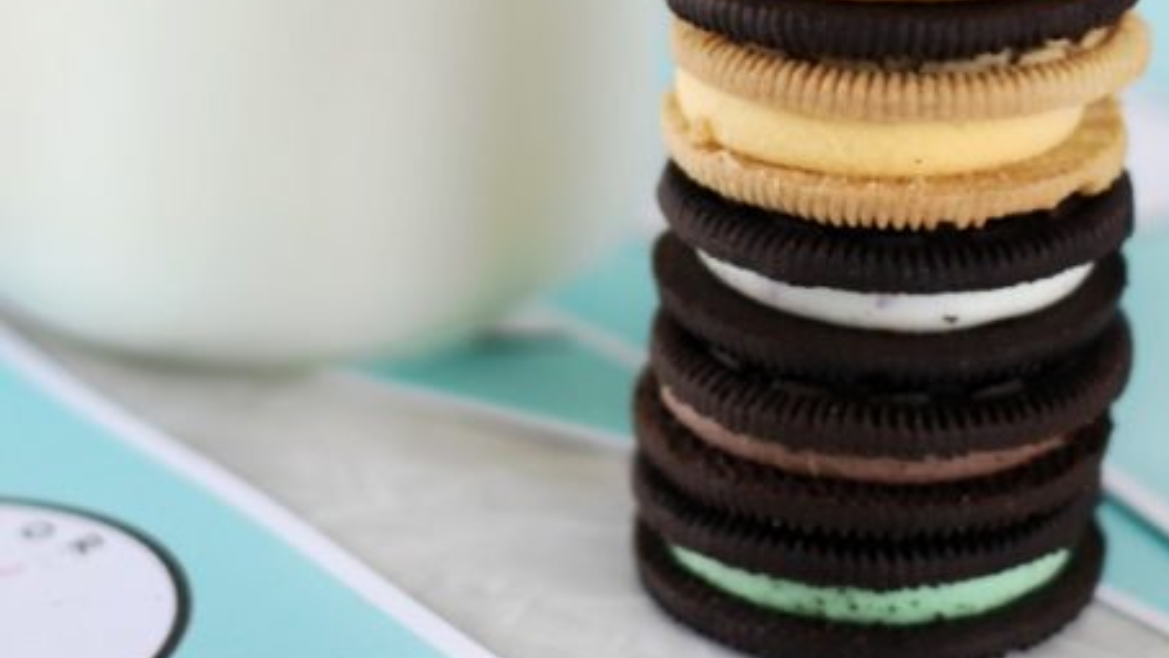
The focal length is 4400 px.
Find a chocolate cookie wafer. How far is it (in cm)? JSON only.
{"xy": [865, 587], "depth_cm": 42.2}
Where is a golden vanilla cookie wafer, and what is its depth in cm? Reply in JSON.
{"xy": [919, 83], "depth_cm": 40.8}
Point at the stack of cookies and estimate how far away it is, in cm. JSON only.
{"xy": [891, 171], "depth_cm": 41.2}
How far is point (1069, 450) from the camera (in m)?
0.430
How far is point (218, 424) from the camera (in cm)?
47.5
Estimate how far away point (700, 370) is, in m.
0.426
